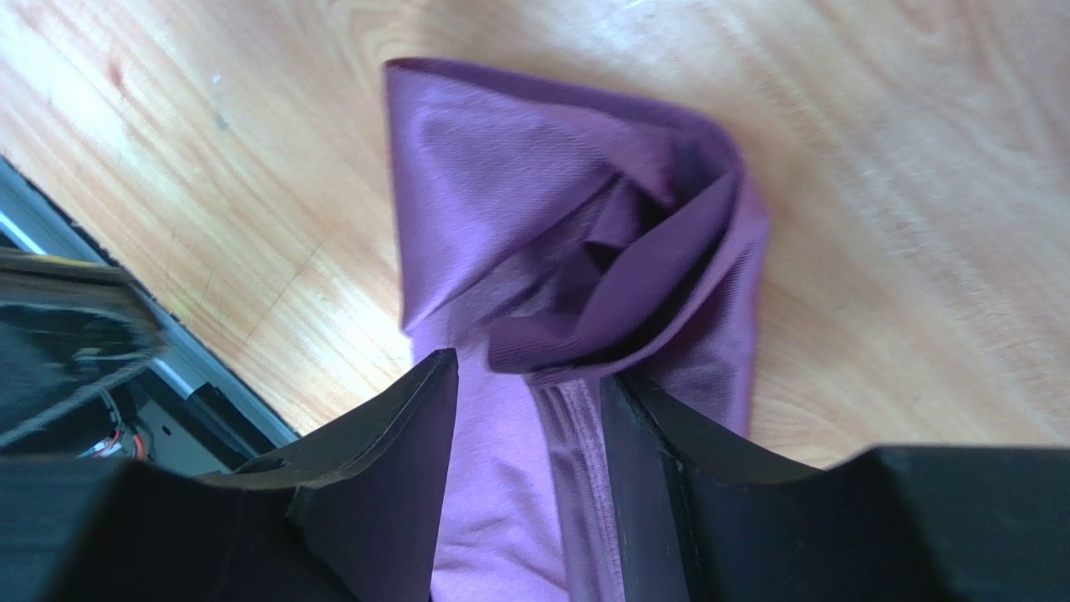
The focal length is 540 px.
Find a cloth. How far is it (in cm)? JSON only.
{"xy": [585, 220], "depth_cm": 13.7}
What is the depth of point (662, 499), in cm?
7.8
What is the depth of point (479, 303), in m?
0.159
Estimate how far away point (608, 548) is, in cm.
18.1
